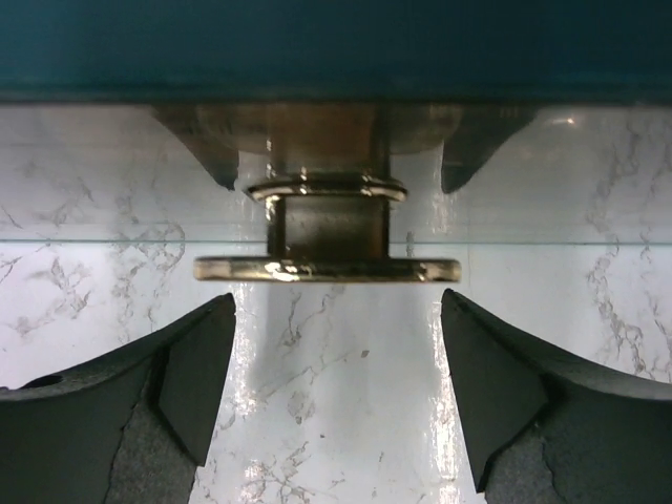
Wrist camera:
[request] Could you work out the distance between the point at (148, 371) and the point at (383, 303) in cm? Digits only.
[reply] 12.0
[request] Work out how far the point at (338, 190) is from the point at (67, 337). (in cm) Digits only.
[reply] 17.5
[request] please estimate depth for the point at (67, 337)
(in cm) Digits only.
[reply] 18.9
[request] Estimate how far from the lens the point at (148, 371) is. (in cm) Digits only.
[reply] 8.4
